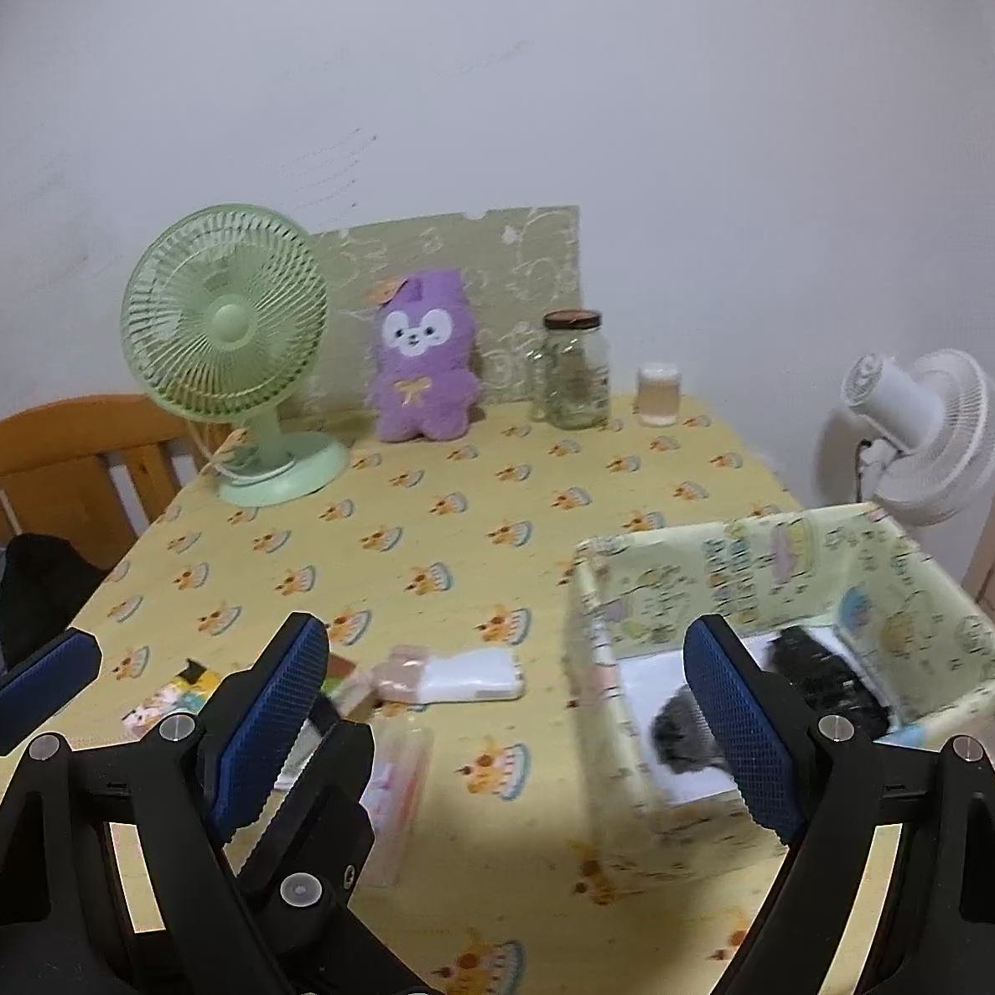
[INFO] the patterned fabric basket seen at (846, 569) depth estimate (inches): 10.8
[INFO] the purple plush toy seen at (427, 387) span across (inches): 4.7
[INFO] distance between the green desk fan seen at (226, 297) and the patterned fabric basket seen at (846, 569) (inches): 21.1
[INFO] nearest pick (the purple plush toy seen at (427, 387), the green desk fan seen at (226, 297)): green desk fan
